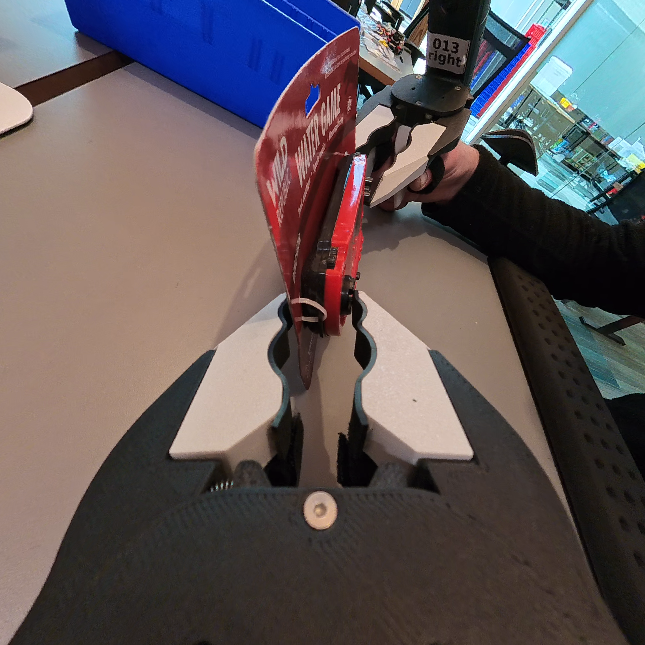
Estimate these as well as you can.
Camera-wise, the point at [108, 408] or the blue bin at [209, 42], which is closer? point at [108, 408]
Camera-wise, the point at [316, 548] or the grey table at [122, 226], which is closer? point at [316, 548]
Camera-wise, the point at [15, 417] or the point at [161, 60], which is closer? point at [15, 417]
Camera-wise, the point at [104, 393] or the point at [2, 69], which is closer? point at [104, 393]
